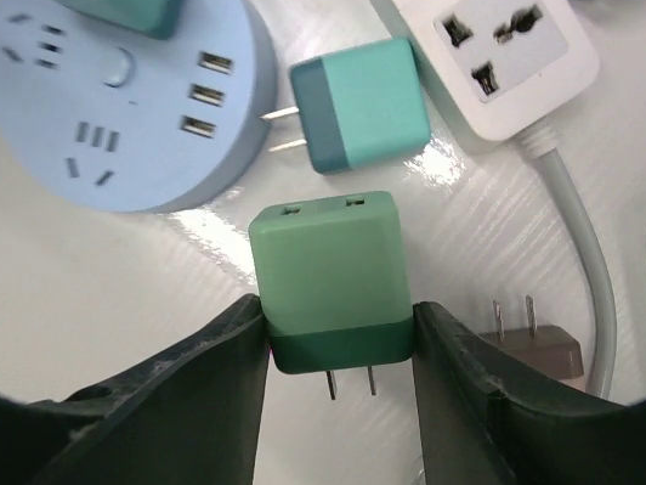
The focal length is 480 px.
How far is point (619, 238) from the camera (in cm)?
19.1
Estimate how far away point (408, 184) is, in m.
0.196
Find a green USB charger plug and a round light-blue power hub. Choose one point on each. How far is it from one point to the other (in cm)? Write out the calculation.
Green USB charger plug: at (329, 254), depth ≈ 12.1 cm
Round light-blue power hub: at (126, 120), depth ≈ 17.4 cm
Gap in the image plane ≈ 9.1 cm
Depth gap = 17.4 - 12.1 = 5.3 cm
Straight-line distance = sqrt(gap in the image plane^2 + depth gap^2) = sqrt(9.1^2 + 5.3^2) = 10.5 cm
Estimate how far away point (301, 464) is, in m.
0.213
